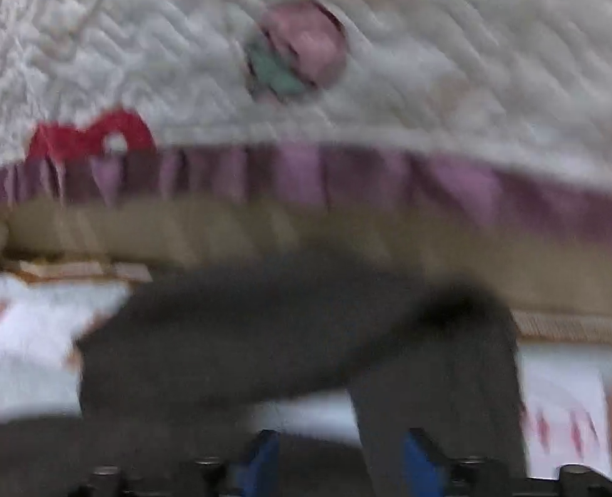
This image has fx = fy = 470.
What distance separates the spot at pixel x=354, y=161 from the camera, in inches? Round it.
12 in.
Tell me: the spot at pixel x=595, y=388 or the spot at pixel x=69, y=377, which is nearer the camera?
The spot at pixel x=595, y=388.
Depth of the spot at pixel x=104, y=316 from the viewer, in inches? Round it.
15 in.
